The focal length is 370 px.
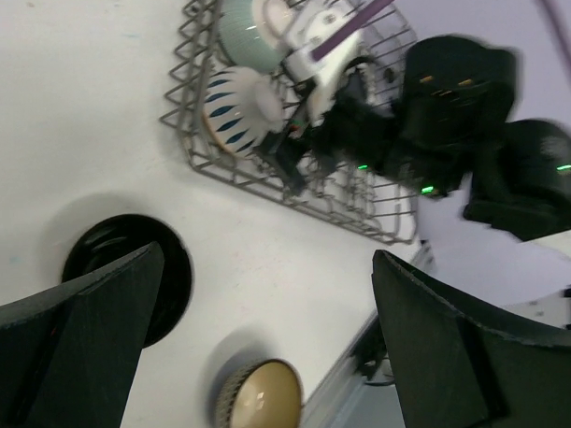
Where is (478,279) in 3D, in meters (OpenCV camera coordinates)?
(0.453, 0.155, 0.858)

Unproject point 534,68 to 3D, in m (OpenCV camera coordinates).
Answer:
(0.433, -0.253, 0.635)

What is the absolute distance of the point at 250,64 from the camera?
47.1cm

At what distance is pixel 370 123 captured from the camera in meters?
0.296

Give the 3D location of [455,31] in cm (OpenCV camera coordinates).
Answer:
(31.9, -34.3, 68.2)

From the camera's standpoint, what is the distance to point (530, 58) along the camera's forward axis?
633 mm

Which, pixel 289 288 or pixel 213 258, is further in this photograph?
pixel 289 288

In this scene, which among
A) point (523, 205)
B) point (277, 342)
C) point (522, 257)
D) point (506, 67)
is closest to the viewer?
point (506, 67)

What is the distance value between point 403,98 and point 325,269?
0.386 meters

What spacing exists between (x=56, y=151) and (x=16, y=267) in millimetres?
104

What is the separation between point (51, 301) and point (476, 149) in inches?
10.37

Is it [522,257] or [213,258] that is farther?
[522,257]

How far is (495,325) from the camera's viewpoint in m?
0.074

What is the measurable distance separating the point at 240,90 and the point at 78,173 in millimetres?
185

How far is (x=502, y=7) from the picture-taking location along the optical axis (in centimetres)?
62.7

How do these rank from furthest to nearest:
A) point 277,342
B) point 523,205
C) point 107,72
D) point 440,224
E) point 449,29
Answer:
1. point 440,224
2. point 449,29
3. point 277,342
4. point 107,72
5. point 523,205

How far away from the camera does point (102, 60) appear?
35.7cm

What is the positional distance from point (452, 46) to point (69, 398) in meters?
0.260

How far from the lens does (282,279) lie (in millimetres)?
515

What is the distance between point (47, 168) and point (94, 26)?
153 millimetres

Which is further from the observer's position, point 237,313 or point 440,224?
point 440,224

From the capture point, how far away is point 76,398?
88 millimetres

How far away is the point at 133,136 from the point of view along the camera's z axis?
0.374 metres
